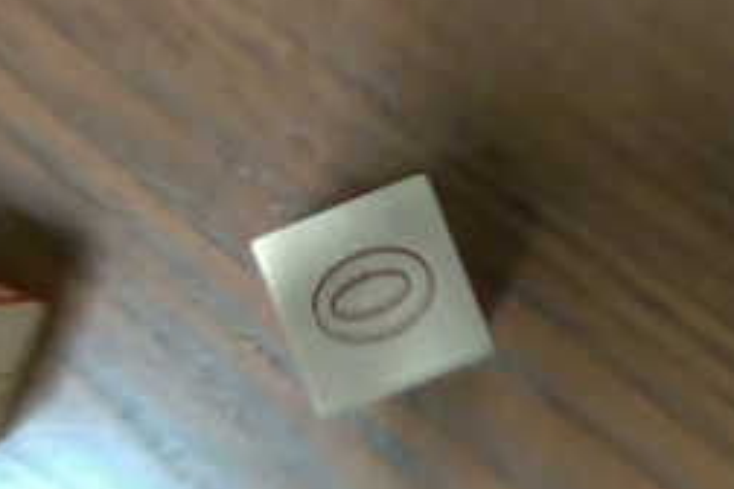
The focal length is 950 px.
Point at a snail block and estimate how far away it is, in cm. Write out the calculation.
Position in the image: (359, 269)
Endpoints: (339, 208), (408, 384)
Size in the image = √((408 − 339)² + (384 − 208)²) = 189 px
Real size ≈ 2.9 cm
Distance from the camera = focal length × real size ÷ size in the image = 950 × 2.9 ÷ 189 = 14.6 cm
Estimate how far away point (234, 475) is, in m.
0.176
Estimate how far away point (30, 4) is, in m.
0.178
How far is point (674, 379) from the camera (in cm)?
17.5
